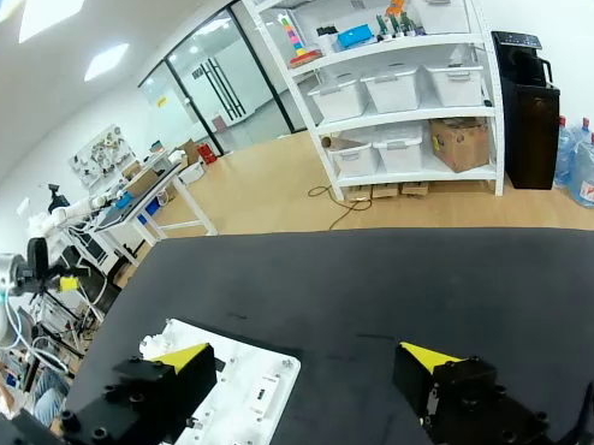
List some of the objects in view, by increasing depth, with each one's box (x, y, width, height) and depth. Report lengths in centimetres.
1. white storage bin: [426, 65, 57, 42], 89.5 cm
2. white storage bin: [361, 64, 59, 49], 103.4 cm
3. white metal shelf: [316, 94, 179, 41], 106.0 cm
4. cardboard box: [429, 118, 60, 54], 112.3 cm
5. white storage bin: [308, 73, 60, 48], 119.1 cm
6. white storage bin: [373, 124, 50, 49], 131.2 cm
7. white metal shelf: [337, 152, 160, 36], 135.2 cm
8. cardboard box: [402, 182, 27, 14], 145.2 cm
9. white storage bin: [327, 135, 52, 42], 146.3 cm
10. cardboard box: [373, 183, 26, 15], 152.9 cm
11. cardboard box: [126, 170, 33, 28], 155.3 cm
12. cardboard box: [179, 140, 21, 26], 314.9 cm

